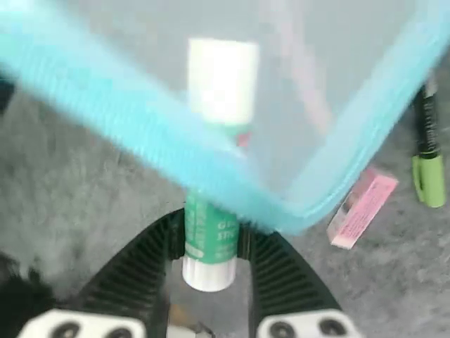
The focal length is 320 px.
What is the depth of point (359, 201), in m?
0.214
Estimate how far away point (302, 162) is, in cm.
21.1
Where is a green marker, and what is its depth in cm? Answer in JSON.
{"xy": [428, 165], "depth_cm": 20.1}
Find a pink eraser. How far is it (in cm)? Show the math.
Position in the image: (361, 208)
Edge pixels: (331, 244), (384, 172)
Size in pixels = √((384 - 331)² + (244 - 172)²) = 89 px
True size ≈ 6.3 cm
Distance = focal length × true size / size in pixels = 320 × 6.3 / 89 = 22.7 cm
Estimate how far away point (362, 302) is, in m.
0.264
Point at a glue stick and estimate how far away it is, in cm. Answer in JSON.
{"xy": [209, 257], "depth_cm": 11.9}
